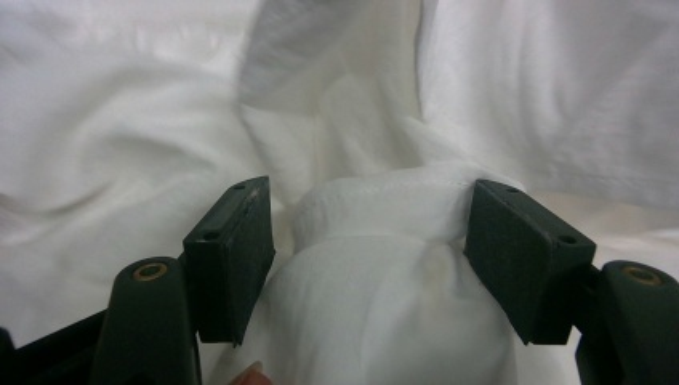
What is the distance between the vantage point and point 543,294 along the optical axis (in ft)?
0.254

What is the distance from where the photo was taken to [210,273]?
7.6 cm

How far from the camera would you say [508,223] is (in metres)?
0.090

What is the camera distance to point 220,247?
0.075m

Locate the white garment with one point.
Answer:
(385,241)

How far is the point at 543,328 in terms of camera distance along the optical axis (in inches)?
3.13

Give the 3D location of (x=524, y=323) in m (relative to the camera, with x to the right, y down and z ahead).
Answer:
(0.044, 0.031, 0.083)

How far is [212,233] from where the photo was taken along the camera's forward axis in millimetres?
78

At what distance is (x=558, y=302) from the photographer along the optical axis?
77 millimetres

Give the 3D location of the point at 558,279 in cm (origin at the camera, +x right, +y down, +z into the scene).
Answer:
(4.8, 1.9, 7.6)

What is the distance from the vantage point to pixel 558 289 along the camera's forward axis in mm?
77
